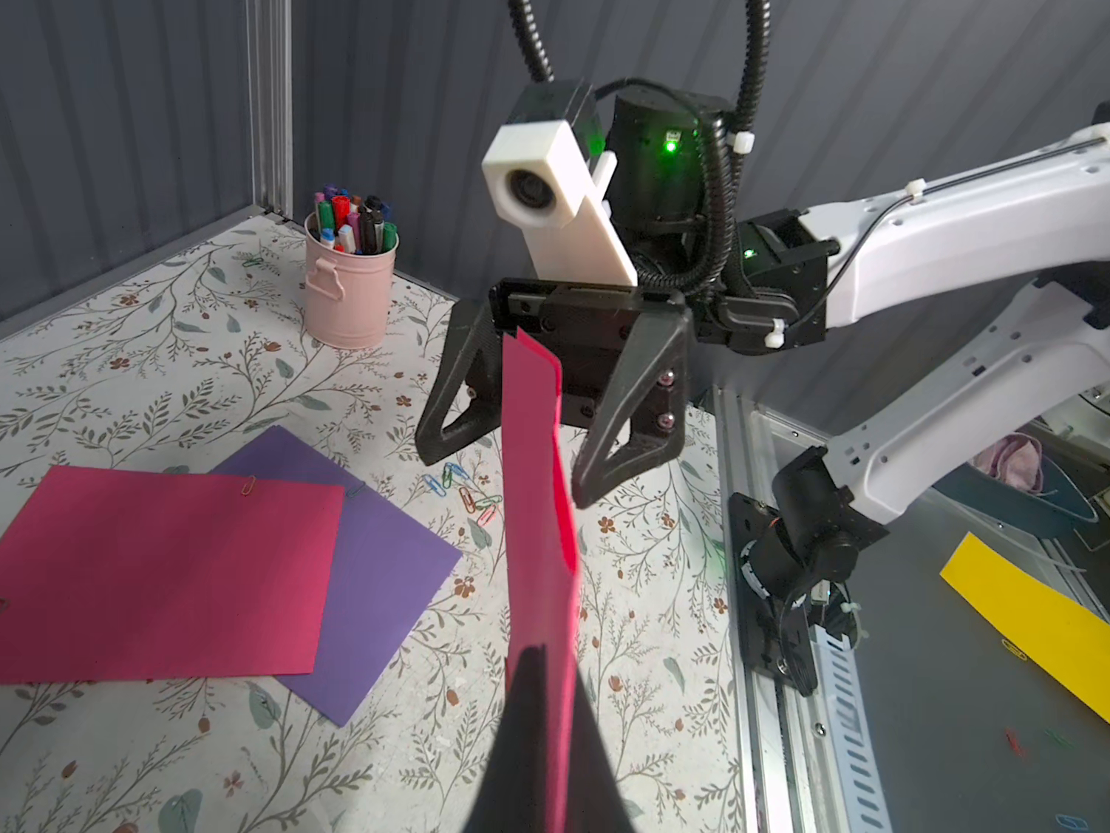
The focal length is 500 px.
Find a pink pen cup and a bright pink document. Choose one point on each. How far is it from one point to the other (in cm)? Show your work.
Pink pen cup: at (348, 280), depth: about 51.3 cm
Bright pink document: at (156, 576), depth: about 35.0 cm
Difference across the image: about 23.9 cm
Depth difference = 51.3 - 35.0 = 16.3 cm
Straight-line distance = sqrt(difference across the image^2 + depth difference^2) = sqrt(23.9^2 + 16.3^2) = 28.9 cm
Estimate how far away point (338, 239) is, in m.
0.503
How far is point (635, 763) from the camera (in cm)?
36.7
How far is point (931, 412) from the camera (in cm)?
38.7
